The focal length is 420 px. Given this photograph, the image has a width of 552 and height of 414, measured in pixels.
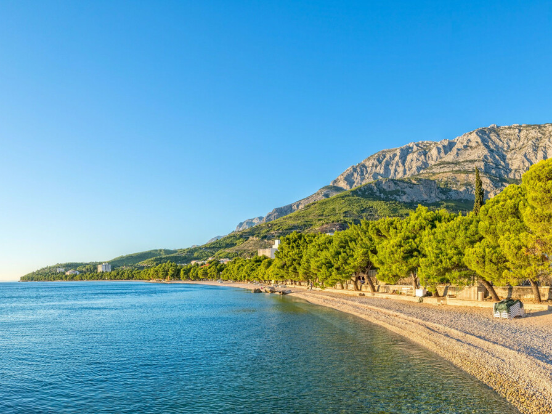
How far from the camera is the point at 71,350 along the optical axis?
36.0 meters

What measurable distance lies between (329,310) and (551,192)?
34886 millimetres

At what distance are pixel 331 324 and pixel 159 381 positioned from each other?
24211 millimetres

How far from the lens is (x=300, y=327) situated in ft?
147

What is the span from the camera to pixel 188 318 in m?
58.8

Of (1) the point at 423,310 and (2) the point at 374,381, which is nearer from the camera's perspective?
(2) the point at 374,381

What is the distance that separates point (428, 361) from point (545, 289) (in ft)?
84.6

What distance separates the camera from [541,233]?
3513 cm

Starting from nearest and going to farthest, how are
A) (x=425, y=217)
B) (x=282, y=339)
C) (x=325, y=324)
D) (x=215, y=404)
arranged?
(x=215, y=404)
(x=282, y=339)
(x=325, y=324)
(x=425, y=217)

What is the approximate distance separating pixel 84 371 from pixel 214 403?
40.5 ft

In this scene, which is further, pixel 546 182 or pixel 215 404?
pixel 546 182

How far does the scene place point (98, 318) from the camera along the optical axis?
6373 centimetres

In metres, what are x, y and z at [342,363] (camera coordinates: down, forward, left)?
(10.23, 27.43, -4.35)

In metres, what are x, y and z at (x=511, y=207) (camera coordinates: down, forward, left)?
(0.10, 40.69, -22.98)

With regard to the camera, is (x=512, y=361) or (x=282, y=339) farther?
(x=282, y=339)

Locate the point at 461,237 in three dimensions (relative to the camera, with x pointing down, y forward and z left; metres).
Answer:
(3.40, 46.26, -20.61)

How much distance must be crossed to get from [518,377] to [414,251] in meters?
36.9

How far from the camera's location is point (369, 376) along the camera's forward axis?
23.7 m

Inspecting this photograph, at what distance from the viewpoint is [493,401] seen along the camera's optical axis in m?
19.0

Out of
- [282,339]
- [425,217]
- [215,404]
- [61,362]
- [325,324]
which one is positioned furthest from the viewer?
[425,217]

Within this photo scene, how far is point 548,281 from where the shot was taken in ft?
153

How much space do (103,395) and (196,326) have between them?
2729cm

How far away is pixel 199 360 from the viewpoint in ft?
101
